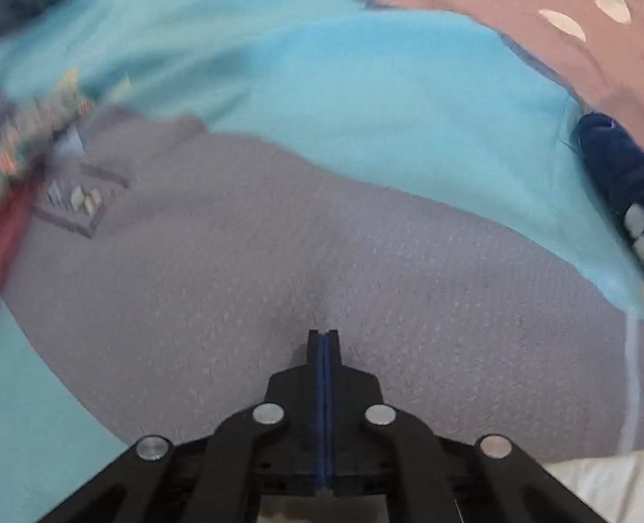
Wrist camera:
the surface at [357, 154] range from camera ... 20.9 centimeters.
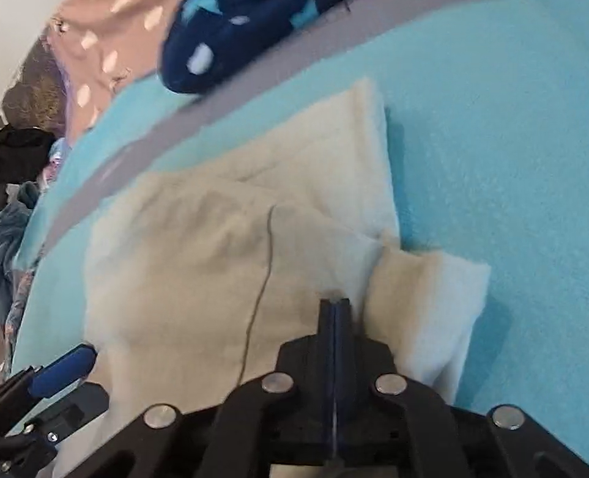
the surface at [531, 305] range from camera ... 9.4 centimeters.
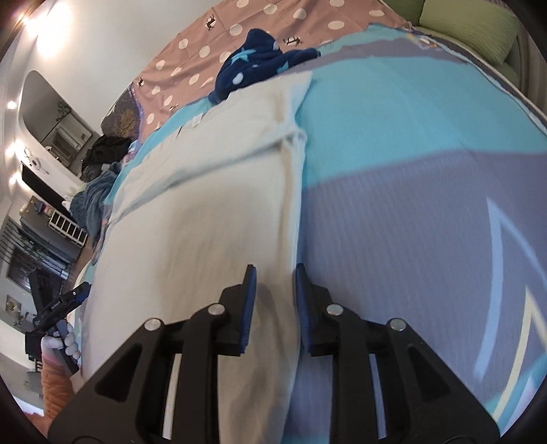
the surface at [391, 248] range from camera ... 10.2 centimeters.
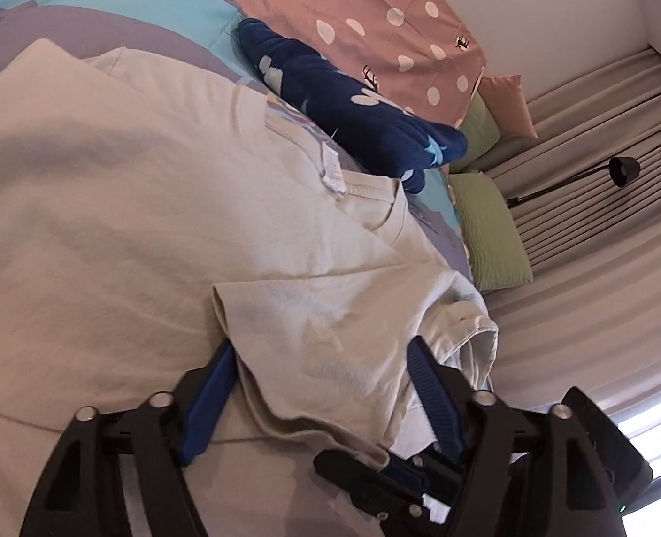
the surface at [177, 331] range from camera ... 9.9 centimeters.
